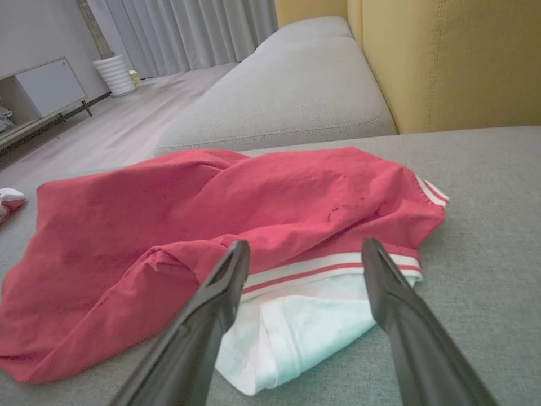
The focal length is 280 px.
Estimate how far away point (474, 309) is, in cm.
17.7
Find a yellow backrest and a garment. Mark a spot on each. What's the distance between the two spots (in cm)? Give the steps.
Yellow backrest: pixel (475, 57), depth ≈ 41.2 cm
Garment: pixel (194, 225), depth ≈ 22.3 cm
Gap in the image plane ≈ 43.5 cm
Depth gap = 41.2 - 22.3 = 18.9 cm
Straight-line distance = √(gap in the image plane² + depth gap²) = √(43.5² + 18.9²) = 47.4 cm
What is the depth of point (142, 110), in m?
2.308
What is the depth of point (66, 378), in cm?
18.8
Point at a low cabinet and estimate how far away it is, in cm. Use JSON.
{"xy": [50, 87], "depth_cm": 209.7}
